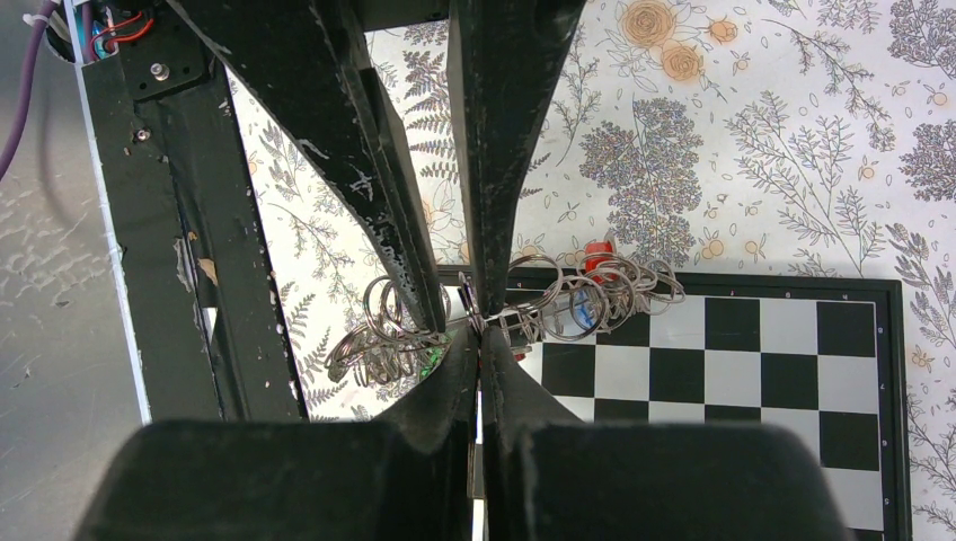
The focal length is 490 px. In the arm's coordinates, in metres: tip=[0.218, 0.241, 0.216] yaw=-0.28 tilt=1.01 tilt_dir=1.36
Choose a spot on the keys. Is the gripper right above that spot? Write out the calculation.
Keys: at (587, 298)
Where the gripper would land: (515, 337)
Error right in the picture ≈ 0.051 m
Error up in the picture ≈ 0.026 m
Picture right, in the arm's axes = (cos(yaw), sin(yaw)) = (cos(-0.28), sin(-0.28)) = (0.961, -0.276)
Picture up, in the arm's axes = (-sin(yaw), cos(yaw)) = (0.276, 0.961)
Move = error right × picture right + error up × picture up = 0.051 × (0.961, -0.276) + 0.026 × (0.276, 0.961) = (0.056, 0.011) m
New position = tip + move = (0.218, 0.241) + (0.056, 0.011) = (0.274, 0.252) m
Length of the move = √(0.056² + 0.011²) = 0.057 m
Lined up (within 0.02 m)? 0.057 ≥ 0.02, so no
